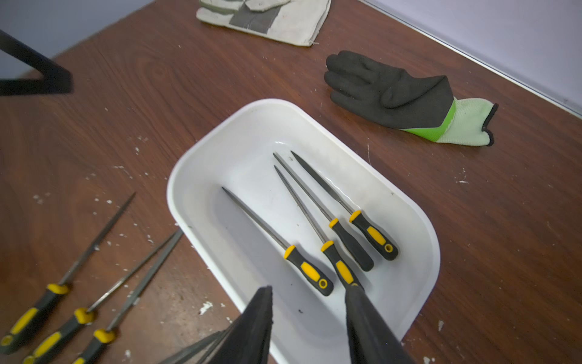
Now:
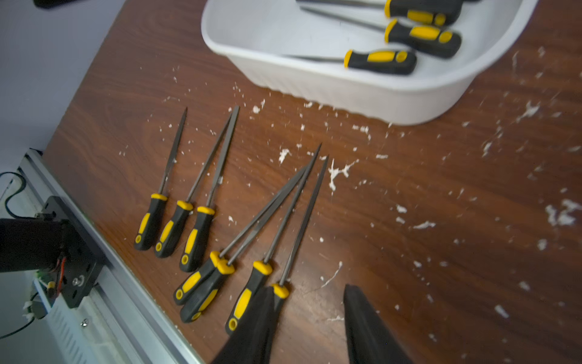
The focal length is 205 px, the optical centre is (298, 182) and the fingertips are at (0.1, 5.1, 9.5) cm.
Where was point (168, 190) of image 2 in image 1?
[73, 280]
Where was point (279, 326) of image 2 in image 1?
out of view
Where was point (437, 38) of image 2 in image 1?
[349, 283]
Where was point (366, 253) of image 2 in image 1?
out of view
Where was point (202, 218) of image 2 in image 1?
[95, 346]
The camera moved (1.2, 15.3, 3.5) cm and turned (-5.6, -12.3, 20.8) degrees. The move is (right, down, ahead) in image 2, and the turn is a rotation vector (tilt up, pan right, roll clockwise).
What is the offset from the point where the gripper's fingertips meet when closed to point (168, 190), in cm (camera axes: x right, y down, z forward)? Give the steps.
Same point in image 1: (73, 280)
Lens distortion: small
With the camera's turn undone = (73, 280) rotated by (5.6, 12.3, -20.8) degrees = (193, 295)
Parallax in y = 295 − 190 = 105 px
Pixels from centre = 295 − 182 = 113 px
Depth = (focal length × move down − pixels from centre × move ahead) / parallax = (205 × 15.3 − 113 × 3.5) / 105 = (3136.5 − 395.5) / 105 = 2741 / 105 = 26.1 cm
Right of the camera ≈ -16.7 cm
Down from the camera ≈ 0.9 cm
Offset = (right, down, depth) − fingertips = (-16.7, 0.9, 26.1) − (0.1, 5.1, 9.5) = (-16.8, -4.2, 16.6) cm
Between the fingers? no
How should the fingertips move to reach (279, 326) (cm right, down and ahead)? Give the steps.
Same point in image 1: out of view, so can't triangulate
Depth by eye ≈ 17.6 cm
Right of the camera ≈ -1.7 cm
Down from the camera ≈ 11.5 cm
Offset = (right, down, depth) − fingertips = (-1.7, 11.5, 17.6) − (0.1, 5.1, 9.5) = (-1.8, 6.4, 8.1) cm
Between the fingers? no
